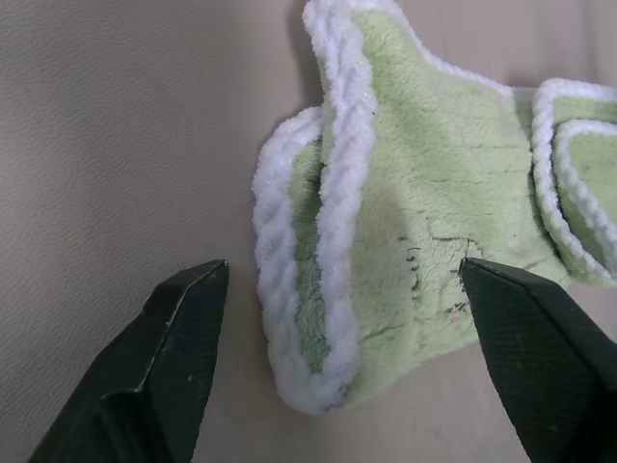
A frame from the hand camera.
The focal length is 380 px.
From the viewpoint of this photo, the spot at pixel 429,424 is fourteen centimetres away.
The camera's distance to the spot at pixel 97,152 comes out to nine centimetres.
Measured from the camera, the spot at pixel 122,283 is nine centimetres away.
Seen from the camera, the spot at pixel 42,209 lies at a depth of eight centimetres.
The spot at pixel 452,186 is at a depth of thirteen centimetres.
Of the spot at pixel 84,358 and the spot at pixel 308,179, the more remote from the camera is the spot at pixel 308,179.
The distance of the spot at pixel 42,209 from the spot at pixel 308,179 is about six centimetres.
